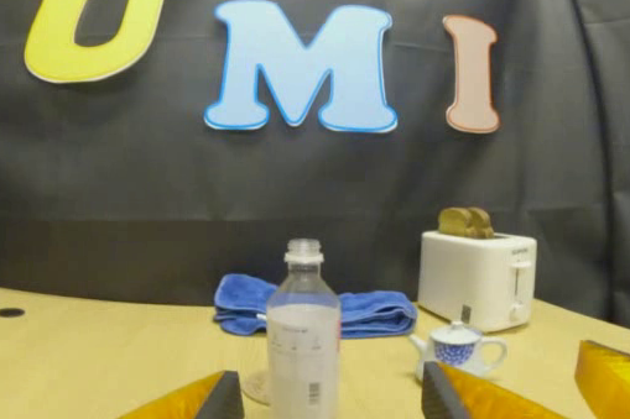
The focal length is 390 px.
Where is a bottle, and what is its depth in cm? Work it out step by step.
Location: (301, 307)
Opposite edges: (267, 339), (339, 339)
Span in pixels = 339 - 267 = 72 px
Real span ≈ 5.8 cm
Depth = focal length × real span / span in pixels = 390 × 5.8 / 72 = 31.4 cm
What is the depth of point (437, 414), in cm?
11.5
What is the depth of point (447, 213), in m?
0.704
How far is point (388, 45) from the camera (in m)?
0.785
